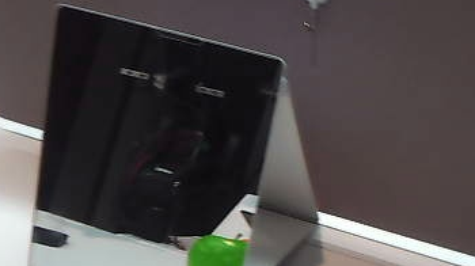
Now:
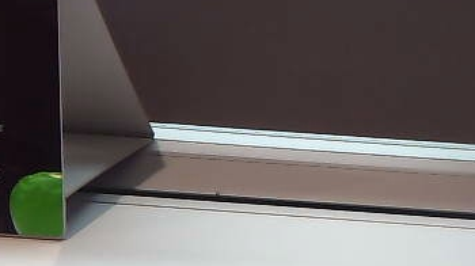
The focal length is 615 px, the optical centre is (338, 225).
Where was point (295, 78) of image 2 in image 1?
[460, 203]
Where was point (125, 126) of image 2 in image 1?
[297, 210]
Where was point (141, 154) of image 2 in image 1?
[305, 244]
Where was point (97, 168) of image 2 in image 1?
[269, 264]
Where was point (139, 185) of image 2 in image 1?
out of view
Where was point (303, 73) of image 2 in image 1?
[469, 201]
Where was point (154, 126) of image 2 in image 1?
[320, 214]
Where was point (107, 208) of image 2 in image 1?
out of view
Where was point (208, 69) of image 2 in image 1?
[380, 179]
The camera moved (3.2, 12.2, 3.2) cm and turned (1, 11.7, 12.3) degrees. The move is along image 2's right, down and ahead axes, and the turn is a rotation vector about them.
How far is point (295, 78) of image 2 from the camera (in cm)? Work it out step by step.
Same point in image 1: (460, 203)
Lens distortion: small
With the camera's turn undone = (460, 203) rotated by (-1, -11.7, -12.3) degrees = (328, 202)
Parallax in y = 202 − 78 = 124 px
Pixels from centre = 202 − 225 = -23 px
Depth = (focal length × move down − pixels from centre × move ahead) / parallax = (615 × 12.2 − (-23) × 3.2) / 124 = (7503 − (-73.6)) / 124 = 7576.6 / 124 = 61.1 cm
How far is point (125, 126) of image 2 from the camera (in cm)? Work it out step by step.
Same point in image 1: (297, 210)
Lens distortion: small
With the camera's turn undone = (297, 210) rotated by (-1, -11.7, -12.3) degrees = (167, 244)
Parallax in y = 244 − 126 = 118 px
Pixels from centre = 244 − 225 = 19 px
Depth = (focal length × move down − pixels from centre × move ahead) / parallax = (615 × 12.2 − 19 × 3.2) / 118 = (7503 − 60.8) / 118 = 7442.2 / 118 = 63.1 cm
